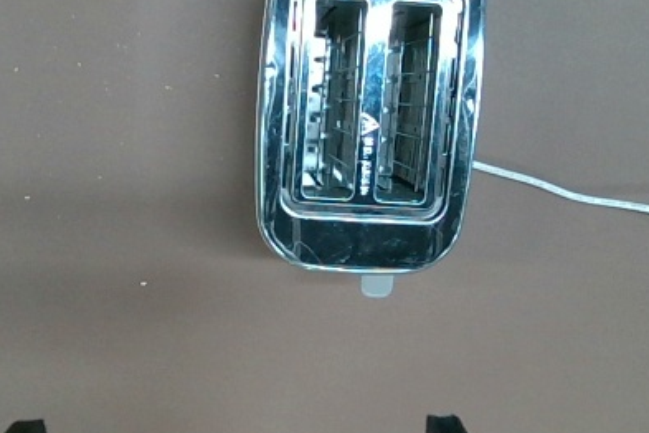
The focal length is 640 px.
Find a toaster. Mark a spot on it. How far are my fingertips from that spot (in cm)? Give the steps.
Where the fingertips would meet: at (237, 428), depth ≈ 16.4 cm
Toaster: at (370, 136), depth ≈ 44.1 cm
Forward = object depth − fingertip depth = 44.1 − 16.4 = 27.7 cm
Right of the fingertips ≈ 7.3 cm
Down from the fingertips ≈ -10.1 cm
Total distance = √(forward² + right² + down²) = √(27.7² + 7.3² + (-10.1)²) = 30.4 cm
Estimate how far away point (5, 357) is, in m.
0.646
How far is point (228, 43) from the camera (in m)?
0.606
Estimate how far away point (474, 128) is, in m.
0.450
